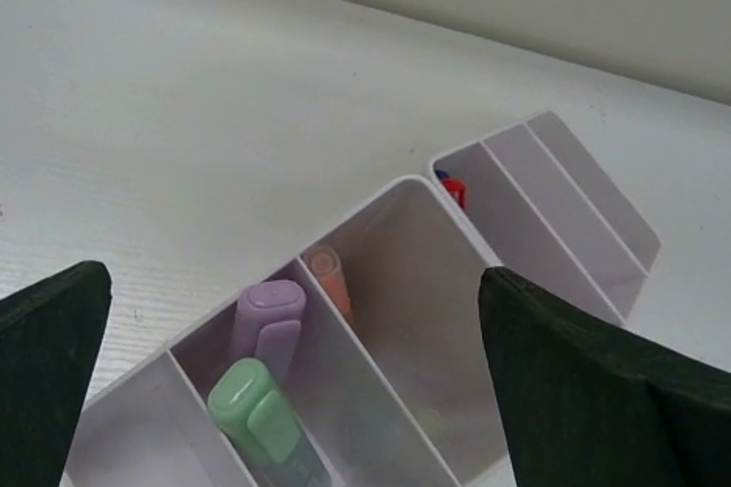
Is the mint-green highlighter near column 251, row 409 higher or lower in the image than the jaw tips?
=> Lower
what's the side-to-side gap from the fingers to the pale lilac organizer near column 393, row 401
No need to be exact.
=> Right: 3cm
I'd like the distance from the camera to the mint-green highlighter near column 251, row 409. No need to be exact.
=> Roughly 20cm
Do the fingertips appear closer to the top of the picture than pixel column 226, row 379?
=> Yes
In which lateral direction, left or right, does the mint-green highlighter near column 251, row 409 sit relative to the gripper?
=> Left
